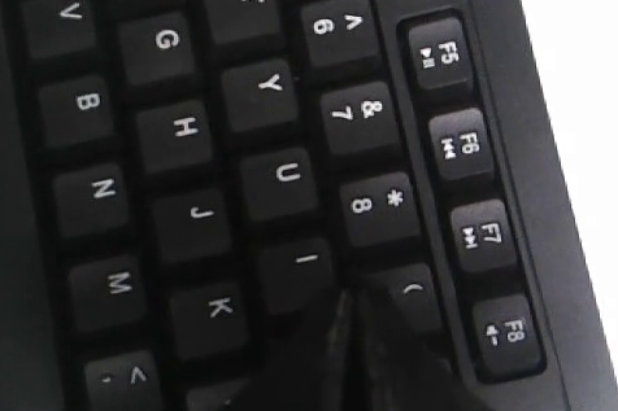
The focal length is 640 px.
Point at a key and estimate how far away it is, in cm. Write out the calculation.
Location: (174, 139)
Edge pixels: (140, 145), (209, 131)
Size in the image = √((209 - 140)² + (145 - 131)²) = 70 px
True size ≈ 1.4 cm
Distance from the camera = focal length × true size / size in the image = 640 × 1.4 / 70 = 12.8 cm
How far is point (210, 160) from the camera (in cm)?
13.1
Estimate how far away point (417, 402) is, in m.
0.076
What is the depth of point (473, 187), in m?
0.129
